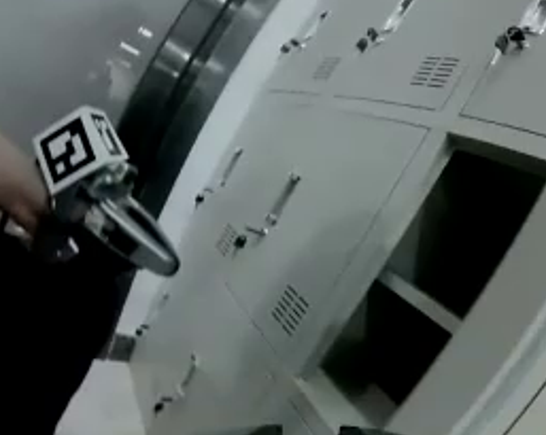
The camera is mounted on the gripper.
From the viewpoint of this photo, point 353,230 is 0.469 m away.
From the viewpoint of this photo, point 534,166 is 0.308 m away.
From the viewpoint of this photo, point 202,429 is 0.542 m away.
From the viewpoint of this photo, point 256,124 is 0.898 m away.
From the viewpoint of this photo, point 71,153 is 0.288 m away.
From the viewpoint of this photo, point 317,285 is 0.477 m away.
